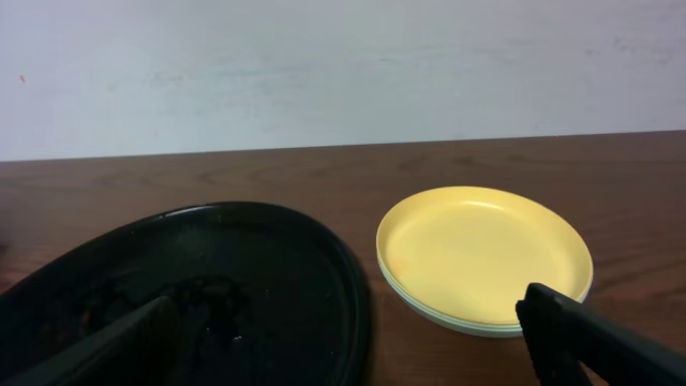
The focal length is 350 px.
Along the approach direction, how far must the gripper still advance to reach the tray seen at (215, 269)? Approximately 228 mm
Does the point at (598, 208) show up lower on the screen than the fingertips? No
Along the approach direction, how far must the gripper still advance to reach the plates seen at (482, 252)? Approximately 216 mm
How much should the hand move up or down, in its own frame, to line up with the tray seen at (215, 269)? 157 mm down
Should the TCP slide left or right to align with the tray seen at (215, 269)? Left
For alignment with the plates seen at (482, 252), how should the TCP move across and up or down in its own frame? 140 mm right, 126 mm down
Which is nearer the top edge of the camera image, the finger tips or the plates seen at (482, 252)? The plates seen at (482, 252)
